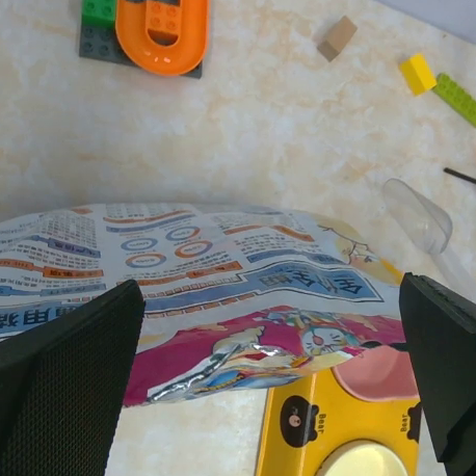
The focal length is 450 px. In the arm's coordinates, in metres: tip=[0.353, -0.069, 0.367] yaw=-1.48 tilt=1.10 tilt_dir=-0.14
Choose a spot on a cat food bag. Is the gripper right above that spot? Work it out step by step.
Cat food bag: pixel (264, 280)
Where the gripper would land: (208, 294)
Error right in the image ~ 0.032 m
Error up in the image ~ 0.008 m
Image right, in the arm's axes = (cos(yaw), sin(yaw)) = (cos(-1.48), sin(-1.48)) = (0.091, -0.996)
Image up, in the arm's axes = (-sin(yaw), cos(yaw)) = (0.996, 0.091)
Move = error right * image right + error up * image up = 0.032 * (0.091, -0.996) + 0.008 * (0.996, 0.091) = (0.011, -0.031) m
New position = tip + move = (0.353, -0.069) + (0.011, -0.031) = (0.364, -0.100) m
Length of the move = sqrt(0.011**2 + (-0.031)**2) = 0.033 m
Lined up (within 0.02 m)? 0.033 >= 0.02, so no
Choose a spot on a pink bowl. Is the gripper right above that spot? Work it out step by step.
Pink bowl: pixel (374, 375)
Where the gripper would land: (208, 294)
Error right in the image ~ 0.277 m
Error up in the image ~ -0.085 m
Image right, in the arm's axes = (cos(yaw), sin(yaw)) = (cos(-1.48), sin(-1.48)) = (0.091, -0.996)
Image up, in the arm's axes = (-sin(yaw), cos(yaw)) = (0.996, 0.091)
Move = error right * image right + error up * image up = 0.277 * (0.091, -0.996) + (-0.085) * (0.996, 0.091) = (-0.059, -0.284) m
New position = tip + move = (0.353, -0.069) + (-0.059, -0.284) = (0.294, -0.353) m
Length of the move = sqrt((-0.059)**2 + (-0.284)**2) = 0.290 m
Lined up (within 0.02 m)? 0.290 >= 0.02, so no
